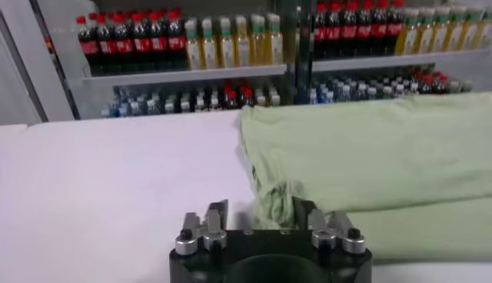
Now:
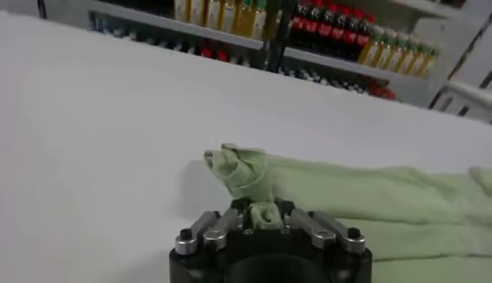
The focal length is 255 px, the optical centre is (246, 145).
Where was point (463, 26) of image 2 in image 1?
out of view
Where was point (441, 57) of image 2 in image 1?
out of view
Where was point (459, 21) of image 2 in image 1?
out of view
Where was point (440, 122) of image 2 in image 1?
out of view
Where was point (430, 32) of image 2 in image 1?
out of view
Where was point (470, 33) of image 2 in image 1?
out of view
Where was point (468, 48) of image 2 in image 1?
out of view
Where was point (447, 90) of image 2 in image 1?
out of view
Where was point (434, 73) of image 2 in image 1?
out of view
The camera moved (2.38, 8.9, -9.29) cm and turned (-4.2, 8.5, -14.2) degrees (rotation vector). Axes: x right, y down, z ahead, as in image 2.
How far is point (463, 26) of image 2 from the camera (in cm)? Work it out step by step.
Match in image 1: out of view, so can't triangulate
Depth ≈ 128.4 cm
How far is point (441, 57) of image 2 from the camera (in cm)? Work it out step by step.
Match in image 1: out of view, so can't triangulate
Depth ≈ 135.9 cm
